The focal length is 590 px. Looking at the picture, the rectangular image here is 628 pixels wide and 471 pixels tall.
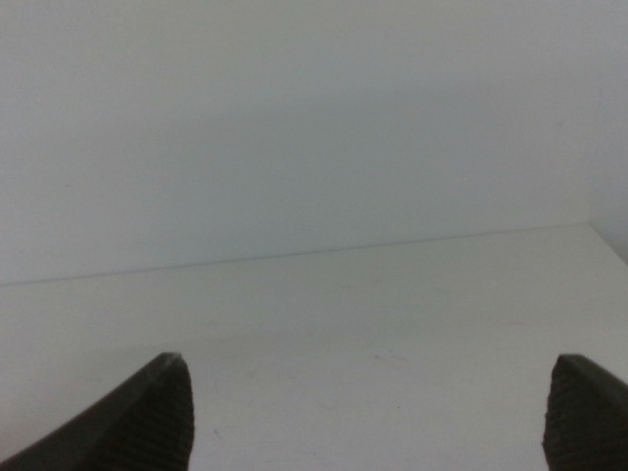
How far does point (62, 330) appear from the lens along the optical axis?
1.888 feet

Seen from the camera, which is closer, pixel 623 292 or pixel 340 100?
pixel 623 292

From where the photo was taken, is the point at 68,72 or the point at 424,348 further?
the point at 68,72

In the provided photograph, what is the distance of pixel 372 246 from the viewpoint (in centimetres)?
66.4

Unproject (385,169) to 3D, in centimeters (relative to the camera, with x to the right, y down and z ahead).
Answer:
(7.6, -7.0, 62.8)

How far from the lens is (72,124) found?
2.071 feet

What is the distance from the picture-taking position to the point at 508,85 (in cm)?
58.4

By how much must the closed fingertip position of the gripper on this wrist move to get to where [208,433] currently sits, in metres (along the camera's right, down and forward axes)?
(-0.084, 0.104, 0.292)

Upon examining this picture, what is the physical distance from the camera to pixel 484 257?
60.1 centimetres

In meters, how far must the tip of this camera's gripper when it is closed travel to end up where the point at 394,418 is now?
0.296

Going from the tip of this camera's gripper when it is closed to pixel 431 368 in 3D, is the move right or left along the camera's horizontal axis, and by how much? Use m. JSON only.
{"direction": "right", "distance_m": 0.076}

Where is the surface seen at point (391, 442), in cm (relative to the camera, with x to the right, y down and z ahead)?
(4.9, 13.1, 37.5)

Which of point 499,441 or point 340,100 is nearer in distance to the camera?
point 499,441

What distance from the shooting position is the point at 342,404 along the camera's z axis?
1.367 ft

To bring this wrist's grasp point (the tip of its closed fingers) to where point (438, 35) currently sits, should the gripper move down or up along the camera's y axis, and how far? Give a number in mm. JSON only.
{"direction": "up", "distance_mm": 224}

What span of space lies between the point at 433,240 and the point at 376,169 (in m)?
0.105

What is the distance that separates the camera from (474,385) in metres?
0.416

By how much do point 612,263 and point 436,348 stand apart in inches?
8.63

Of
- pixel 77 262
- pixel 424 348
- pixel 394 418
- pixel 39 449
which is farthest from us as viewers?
pixel 77 262

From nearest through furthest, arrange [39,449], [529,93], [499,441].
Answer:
[39,449], [499,441], [529,93]

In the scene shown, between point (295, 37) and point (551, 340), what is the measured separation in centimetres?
36.4

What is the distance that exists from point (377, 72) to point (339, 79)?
0.038 m

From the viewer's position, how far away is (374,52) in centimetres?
58.0

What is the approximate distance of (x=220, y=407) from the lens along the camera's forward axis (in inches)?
17.06

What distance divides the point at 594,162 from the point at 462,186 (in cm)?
13.7

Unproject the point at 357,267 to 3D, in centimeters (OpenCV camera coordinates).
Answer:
(4.6, 3.3, 61.4)

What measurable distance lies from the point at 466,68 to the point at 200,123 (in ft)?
0.903
